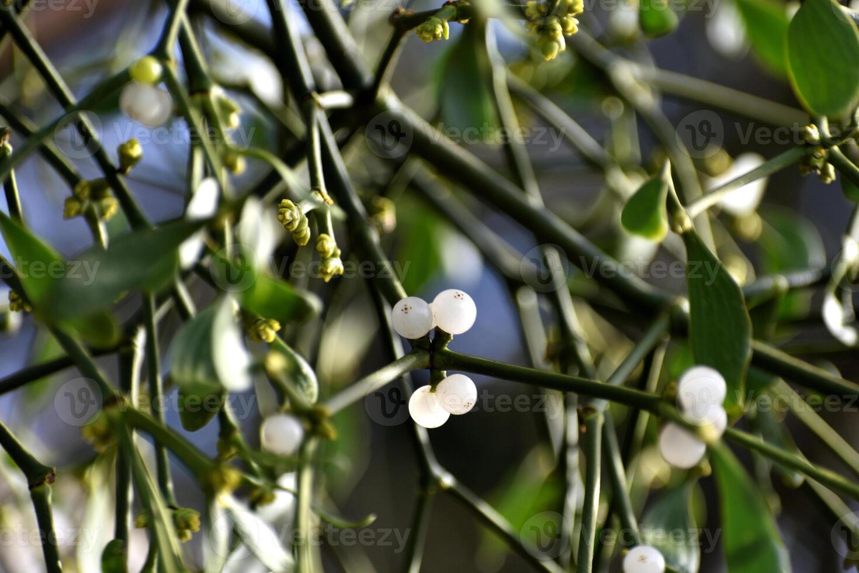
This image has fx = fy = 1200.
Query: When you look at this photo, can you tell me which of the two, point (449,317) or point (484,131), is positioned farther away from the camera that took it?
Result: Point (484,131) is further.
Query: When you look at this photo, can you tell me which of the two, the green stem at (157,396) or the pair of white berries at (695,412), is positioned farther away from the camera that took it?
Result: The green stem is further.
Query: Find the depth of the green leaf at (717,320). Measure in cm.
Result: Roughly 20.7cm from the viewpoint.
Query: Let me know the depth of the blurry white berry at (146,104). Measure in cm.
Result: I'd estimate 22.7cm.
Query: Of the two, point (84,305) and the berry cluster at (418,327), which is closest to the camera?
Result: Looks like point (84,305).
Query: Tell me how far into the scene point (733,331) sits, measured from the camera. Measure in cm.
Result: It's 20.5cm away.
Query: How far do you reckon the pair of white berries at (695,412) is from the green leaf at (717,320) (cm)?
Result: Close to 1.9cm.
